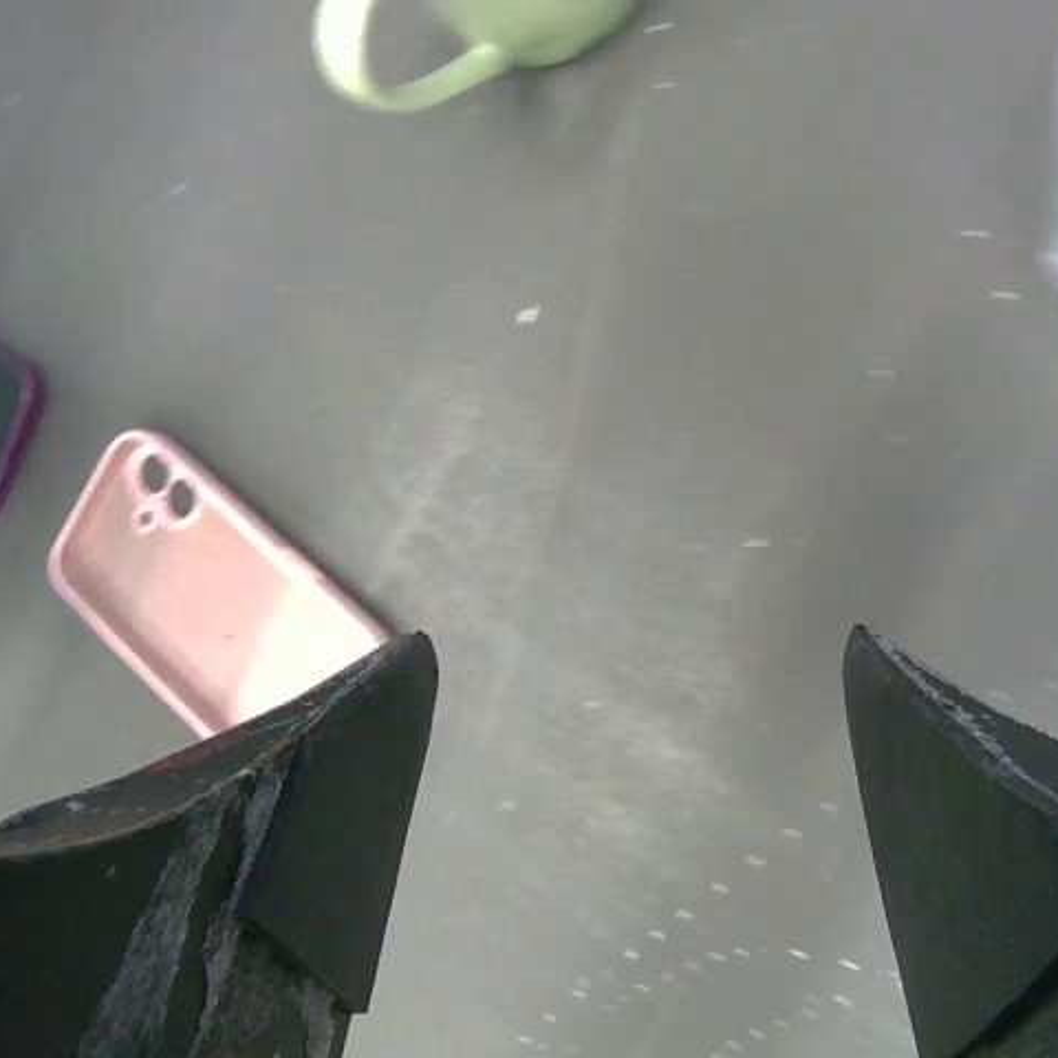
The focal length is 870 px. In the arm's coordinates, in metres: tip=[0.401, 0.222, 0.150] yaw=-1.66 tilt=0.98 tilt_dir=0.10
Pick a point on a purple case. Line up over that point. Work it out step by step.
Purple case: pixel (31, 386)
Spot straight below the gripper: (757, 634)
Offset right in the picture: about -0.306 m
Offset up in the picture: about 0.098 m
Picture right, in the arm's axes = (cos(yaw), sin(yaw)) = (cos(-1.66), sin(-1.66)) = (-0.089, -0.996)
Picture up, in the arm's axes = (-sin(yaw), cos(yaw)) = (0.996, -0.089)
Move = offset right * picture right + offset up * picture up = -0.306 * (-0.089, -0.996) + 0.098 * (0.996, -0.089) = (0.125, 0.296) m
Goal = tip + move = (0.401, 0.222) + (0.125, 0.296) = (0.526, 0.518) m
Length of the move = sqrt(0.125^2 + 0.296^2) = 0.321 m
Lined up before moving (within 0.02 m)? 0.321 >= 0.02, so no
